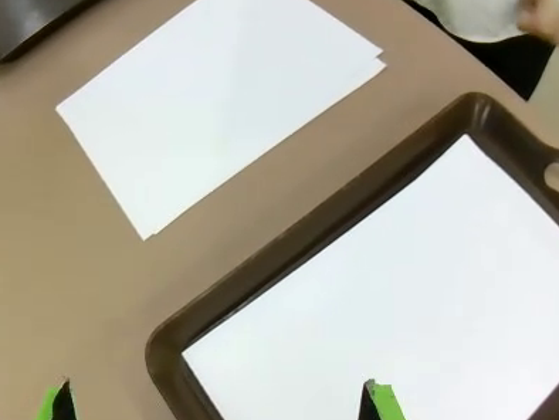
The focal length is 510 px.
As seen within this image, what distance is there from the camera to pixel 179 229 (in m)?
0.46

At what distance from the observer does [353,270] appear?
417mm

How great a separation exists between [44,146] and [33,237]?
4.22 inches

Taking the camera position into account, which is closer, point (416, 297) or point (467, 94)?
point (416, 297)

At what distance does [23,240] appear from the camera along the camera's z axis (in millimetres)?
471

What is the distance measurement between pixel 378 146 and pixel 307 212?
0.09 meters

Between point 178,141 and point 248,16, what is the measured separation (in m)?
0.17

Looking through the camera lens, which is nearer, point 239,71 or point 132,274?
point 132,274

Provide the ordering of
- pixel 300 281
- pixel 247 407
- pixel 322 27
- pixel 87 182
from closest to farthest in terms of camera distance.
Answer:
pixel 247 407 < pixel 300 281 < pixel 87 182 < pixel 322 27

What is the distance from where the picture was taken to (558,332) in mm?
376

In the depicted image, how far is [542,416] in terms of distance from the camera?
0.35 meters

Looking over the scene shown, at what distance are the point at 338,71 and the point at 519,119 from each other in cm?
18.7

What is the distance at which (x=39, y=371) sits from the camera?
0.41 meters

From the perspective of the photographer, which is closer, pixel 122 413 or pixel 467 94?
pixel 122 413

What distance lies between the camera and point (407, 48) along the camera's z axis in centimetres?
50.9

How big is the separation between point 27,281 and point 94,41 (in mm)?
299

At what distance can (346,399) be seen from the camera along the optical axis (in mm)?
376

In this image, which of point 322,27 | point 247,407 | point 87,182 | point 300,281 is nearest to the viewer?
point 247,407

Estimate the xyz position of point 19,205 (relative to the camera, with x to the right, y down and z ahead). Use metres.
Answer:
(-0.271, -0.008, 0.489)

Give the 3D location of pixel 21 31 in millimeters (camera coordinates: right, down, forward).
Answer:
(-334, -242, 591)

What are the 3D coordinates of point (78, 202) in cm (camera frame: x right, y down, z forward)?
(-19.8, -0.9, 48.0)

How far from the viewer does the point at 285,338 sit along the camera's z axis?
1.315ft

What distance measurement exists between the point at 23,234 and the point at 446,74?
459mm
